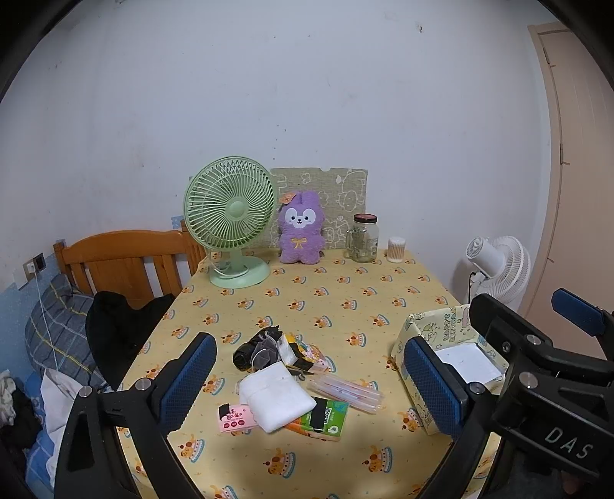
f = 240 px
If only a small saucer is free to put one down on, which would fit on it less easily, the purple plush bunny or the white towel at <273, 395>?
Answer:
The purple plush bunny
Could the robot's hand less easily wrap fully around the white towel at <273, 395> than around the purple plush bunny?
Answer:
No
